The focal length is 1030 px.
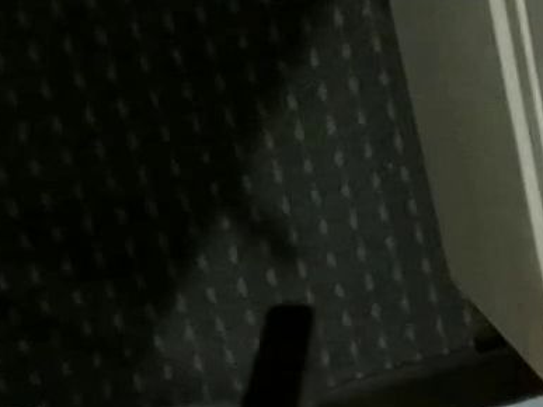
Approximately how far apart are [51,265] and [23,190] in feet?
0.202

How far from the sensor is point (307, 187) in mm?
813

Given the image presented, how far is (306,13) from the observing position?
783 millimetres

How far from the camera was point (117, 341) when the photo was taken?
831 millimetres

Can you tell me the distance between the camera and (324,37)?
0.787 m

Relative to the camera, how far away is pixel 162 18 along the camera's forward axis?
0.781 m

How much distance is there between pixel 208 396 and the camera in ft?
2.774

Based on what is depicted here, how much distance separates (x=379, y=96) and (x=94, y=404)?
33.2cm

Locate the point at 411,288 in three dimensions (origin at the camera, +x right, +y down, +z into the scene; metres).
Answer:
(0.115, 0.070, 0.835)

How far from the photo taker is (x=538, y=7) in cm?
40.3

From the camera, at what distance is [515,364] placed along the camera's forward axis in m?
0.833

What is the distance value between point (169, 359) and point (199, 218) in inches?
4.67

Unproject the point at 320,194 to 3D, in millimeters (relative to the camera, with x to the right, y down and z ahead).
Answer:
(40, -7, 815)

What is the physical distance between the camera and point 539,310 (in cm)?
51.7

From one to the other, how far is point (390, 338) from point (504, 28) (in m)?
0.436

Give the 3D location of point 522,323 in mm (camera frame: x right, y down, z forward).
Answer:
(141, 68, 565)
